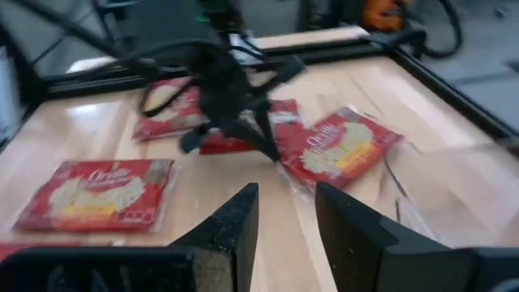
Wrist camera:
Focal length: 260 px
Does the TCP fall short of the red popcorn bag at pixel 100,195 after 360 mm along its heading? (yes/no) No.
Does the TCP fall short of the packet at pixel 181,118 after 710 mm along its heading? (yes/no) No.
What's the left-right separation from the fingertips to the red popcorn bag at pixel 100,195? Roughly 7.9 in left for the red popcorn bag at pixel 100,195.
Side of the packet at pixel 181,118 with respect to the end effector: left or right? My answer: left.
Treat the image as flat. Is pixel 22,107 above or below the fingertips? Pixel 22,107 appears above the fingertips in the image.
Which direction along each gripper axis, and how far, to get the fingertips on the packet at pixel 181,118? Measured from the fingertips in the gripper's own frame, the packet at pixel 181,118 lies 5.4 in left, 1.8 in down and 12.2 in forward.
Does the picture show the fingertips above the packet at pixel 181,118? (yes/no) No.
